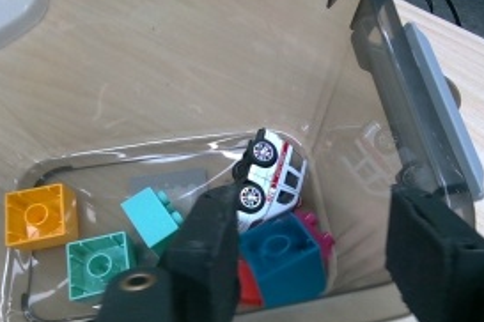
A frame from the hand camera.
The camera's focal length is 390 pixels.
The blue block at x=281, y=248 is fixed in place; which horizontal direction should the orange block at x=39, y=207 be shifted to reach it? right
Looking at this image, is the orange block at x=39, y=207 placed to the right or the left of the toy car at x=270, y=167? left
Can you confirm whether the toy car is wider than 1 inch? yes
To reach the toy car in this image, which way should the blue block at x=281, y=248 go vertically? up
